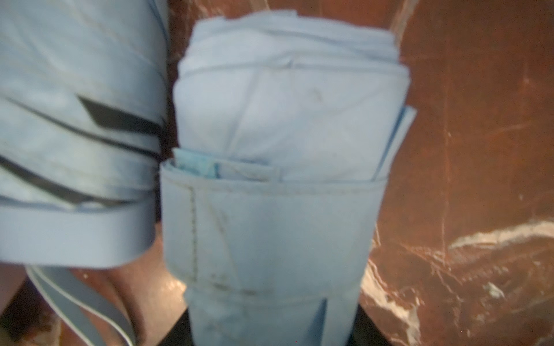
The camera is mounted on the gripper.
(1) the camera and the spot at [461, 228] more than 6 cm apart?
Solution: yep
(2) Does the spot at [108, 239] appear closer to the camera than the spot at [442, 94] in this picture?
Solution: yep
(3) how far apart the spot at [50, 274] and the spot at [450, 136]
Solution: 19.4 cm
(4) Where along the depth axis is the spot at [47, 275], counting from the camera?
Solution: 8.2 cm
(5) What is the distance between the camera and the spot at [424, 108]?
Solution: 9.4 cm
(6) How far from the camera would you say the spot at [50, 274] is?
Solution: 8.3 cm
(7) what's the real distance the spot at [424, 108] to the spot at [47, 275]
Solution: 18.3 cm
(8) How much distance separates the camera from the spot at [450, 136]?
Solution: 9.8 cm
